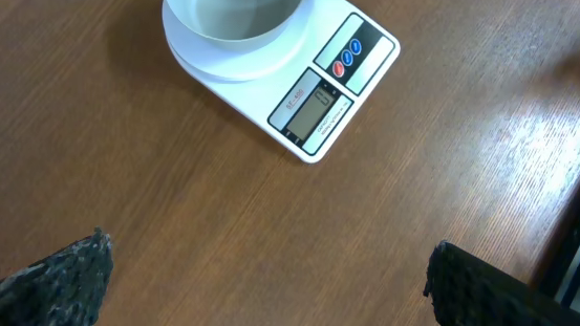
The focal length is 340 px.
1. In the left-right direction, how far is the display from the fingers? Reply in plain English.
1.5 inches right, roughly.
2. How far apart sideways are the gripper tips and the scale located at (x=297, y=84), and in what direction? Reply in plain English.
Just about 0.8 inches right.
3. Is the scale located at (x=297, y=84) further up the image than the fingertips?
Yes.
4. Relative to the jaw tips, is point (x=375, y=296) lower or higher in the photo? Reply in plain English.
In the photo, point (x=375, y=296) appears lower than the jaw tips.
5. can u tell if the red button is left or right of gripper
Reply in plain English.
Right, judging by the image.
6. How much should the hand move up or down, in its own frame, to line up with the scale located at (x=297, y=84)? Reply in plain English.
Move 1.0 inches down.
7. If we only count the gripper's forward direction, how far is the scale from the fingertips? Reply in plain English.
Approximately 9.5 inches.
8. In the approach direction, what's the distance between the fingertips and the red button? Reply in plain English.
10.0 inches along the approach axis.
